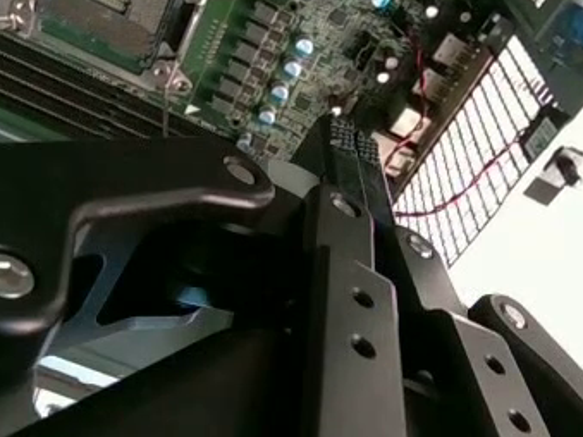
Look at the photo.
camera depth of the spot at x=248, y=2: 33.1 centimeters
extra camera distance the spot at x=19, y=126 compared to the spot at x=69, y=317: 27.4 centimeters
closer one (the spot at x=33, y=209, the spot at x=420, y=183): the spot at x=33, y=209
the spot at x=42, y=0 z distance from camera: 33.1 centimeters
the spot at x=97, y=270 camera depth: 9.8 centimeters
